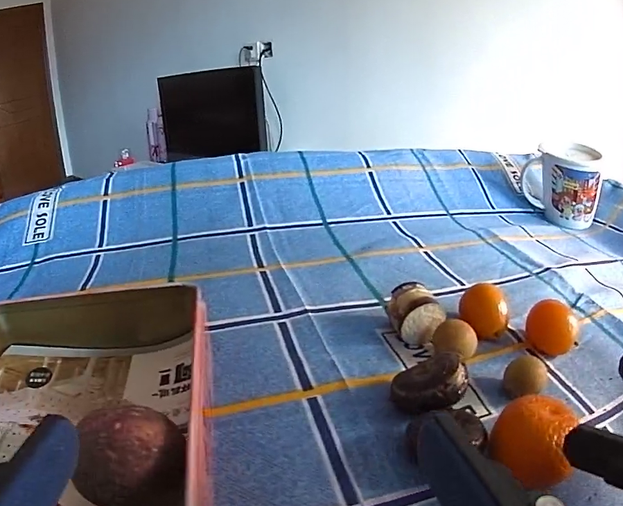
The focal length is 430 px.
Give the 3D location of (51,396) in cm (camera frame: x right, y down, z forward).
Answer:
(-14.9, 8.2, 20.2)

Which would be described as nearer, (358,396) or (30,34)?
(358,396)

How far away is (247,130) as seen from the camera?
66.98 inches

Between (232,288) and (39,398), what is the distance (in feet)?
0.55

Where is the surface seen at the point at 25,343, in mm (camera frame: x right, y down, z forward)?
(-189, 57, 231)

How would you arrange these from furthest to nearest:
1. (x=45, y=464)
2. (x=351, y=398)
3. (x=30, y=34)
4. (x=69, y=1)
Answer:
1. (x=30, y=34)
2. (x=69, y=1)
3. (x=351, y=398)
4. (x=45, y=464)

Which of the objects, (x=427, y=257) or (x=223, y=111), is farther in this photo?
(x=223, y=111)

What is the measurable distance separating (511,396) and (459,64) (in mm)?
1250

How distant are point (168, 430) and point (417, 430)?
0.11 metres

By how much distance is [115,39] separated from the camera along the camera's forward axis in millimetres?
2517

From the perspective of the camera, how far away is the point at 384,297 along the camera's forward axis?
31.7cm

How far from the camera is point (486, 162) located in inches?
22.06

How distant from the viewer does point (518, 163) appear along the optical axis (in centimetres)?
57.4

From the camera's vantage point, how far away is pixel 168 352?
0.789 ft

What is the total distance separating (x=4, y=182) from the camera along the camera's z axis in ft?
10.96

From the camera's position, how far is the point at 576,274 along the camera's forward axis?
0.35 metres

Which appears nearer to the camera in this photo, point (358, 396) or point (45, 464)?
point (45, 464)

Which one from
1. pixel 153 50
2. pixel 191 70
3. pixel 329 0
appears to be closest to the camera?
pixel 329 0

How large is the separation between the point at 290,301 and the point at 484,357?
141mm

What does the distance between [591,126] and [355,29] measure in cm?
86.5

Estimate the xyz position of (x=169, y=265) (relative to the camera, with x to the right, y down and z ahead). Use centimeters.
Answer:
(-12.6, 1.0, 36.3)

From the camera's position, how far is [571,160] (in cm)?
43.9
